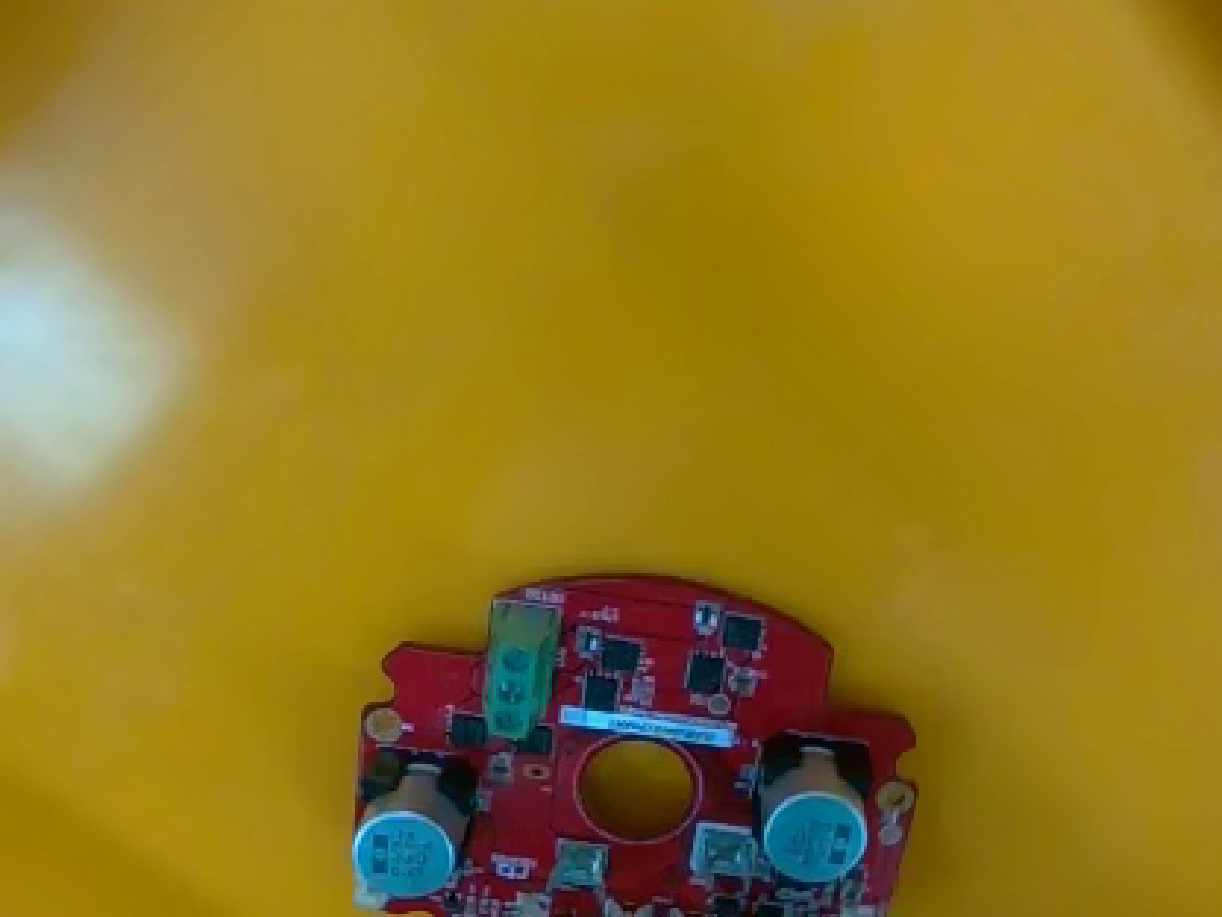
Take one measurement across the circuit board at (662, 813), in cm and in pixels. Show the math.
Real size ≈ 8.8 cm
Edges: (360, 790), (904, 832)
Size in the image = √((904 - 360)² + (832 - 790)²) = 546 px
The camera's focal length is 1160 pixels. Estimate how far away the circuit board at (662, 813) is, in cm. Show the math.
Depth = focal length · real size / size in the image = 1160 · 8.8 / 546 = 18.7 cm
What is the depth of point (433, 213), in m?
0.154
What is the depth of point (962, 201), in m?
0.150
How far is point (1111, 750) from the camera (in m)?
0.190
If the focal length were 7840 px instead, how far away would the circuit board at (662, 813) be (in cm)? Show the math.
Depth = focal length · real size / size in the image = 7840 · 8.8 / 546 = 126.4 cm
